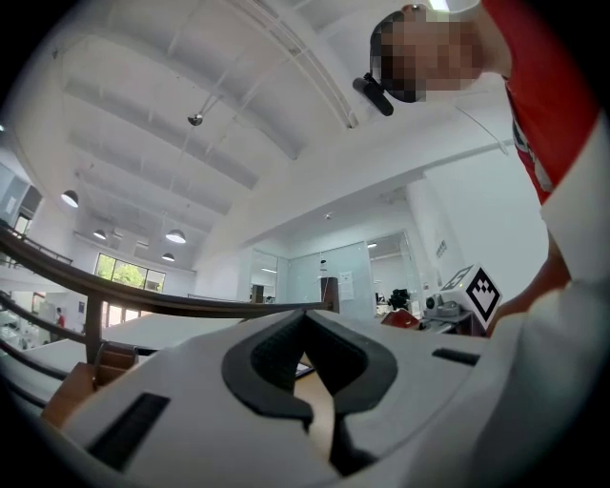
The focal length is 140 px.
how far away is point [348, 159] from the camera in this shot 180 cm
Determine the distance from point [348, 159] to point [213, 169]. 304 cm
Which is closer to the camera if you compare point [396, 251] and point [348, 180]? Point [348, 180]
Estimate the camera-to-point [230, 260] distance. 368 cm
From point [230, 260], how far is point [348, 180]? 351 cm
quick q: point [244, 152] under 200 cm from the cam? No
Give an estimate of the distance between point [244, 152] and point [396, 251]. 448 cm
